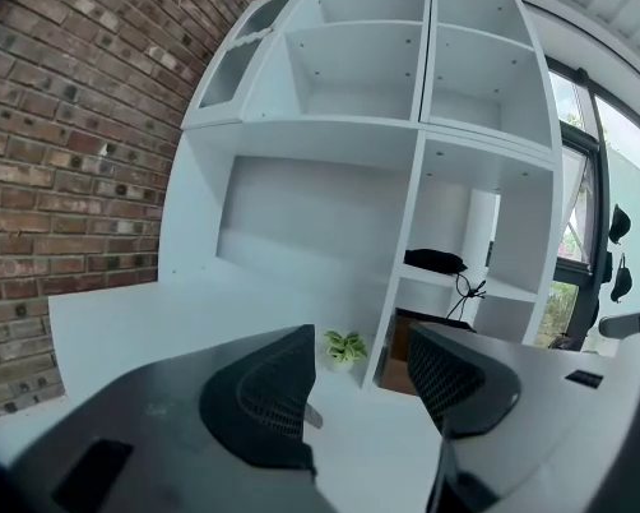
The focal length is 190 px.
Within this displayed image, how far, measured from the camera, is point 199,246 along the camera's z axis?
698 millimetres

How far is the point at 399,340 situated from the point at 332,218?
17.61 inches

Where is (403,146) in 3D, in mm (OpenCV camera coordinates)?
(165, -225, 327)

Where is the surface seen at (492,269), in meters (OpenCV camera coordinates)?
(0.437, 0.048, 0.376)

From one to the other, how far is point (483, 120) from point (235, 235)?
1037mm

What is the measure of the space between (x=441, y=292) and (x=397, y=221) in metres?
0.283

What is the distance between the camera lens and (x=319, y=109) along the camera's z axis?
0.564 metres

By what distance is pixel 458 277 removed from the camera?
0.258m

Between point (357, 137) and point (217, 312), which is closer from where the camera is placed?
point (357, 137)

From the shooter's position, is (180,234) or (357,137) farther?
(180,234)

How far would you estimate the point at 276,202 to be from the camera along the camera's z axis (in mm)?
746

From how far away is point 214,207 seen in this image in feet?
2.324

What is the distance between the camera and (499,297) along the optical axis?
1.085ft

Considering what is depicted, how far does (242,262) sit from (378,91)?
0.844m

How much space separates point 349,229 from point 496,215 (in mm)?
490

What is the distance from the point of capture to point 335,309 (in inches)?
22.78

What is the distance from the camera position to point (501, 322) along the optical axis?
29.9 centimetres

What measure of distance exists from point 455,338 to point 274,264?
748 millimetres

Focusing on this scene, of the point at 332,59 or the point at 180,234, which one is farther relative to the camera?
the point at 180,234

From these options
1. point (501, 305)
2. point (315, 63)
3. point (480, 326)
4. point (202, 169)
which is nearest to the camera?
point (501, 305)

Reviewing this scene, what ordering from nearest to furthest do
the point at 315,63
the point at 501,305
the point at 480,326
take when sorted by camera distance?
the point at 501,305 → the point at 480,326 → the point at 315,63

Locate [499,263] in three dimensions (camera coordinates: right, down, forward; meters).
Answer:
(0.432, 0.031, 0.350)

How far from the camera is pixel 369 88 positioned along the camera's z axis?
0.492 m
